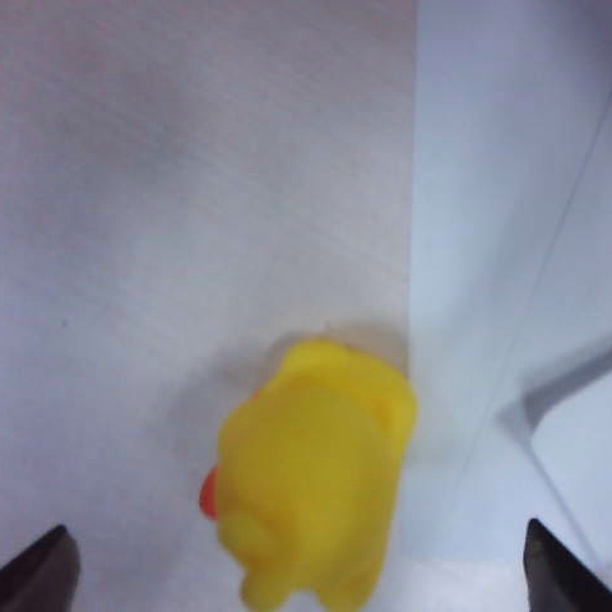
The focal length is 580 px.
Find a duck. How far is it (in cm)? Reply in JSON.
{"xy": [311, 490], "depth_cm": 9.8}
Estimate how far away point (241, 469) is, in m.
0.10
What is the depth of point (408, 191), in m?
0.13
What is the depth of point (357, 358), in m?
0.13
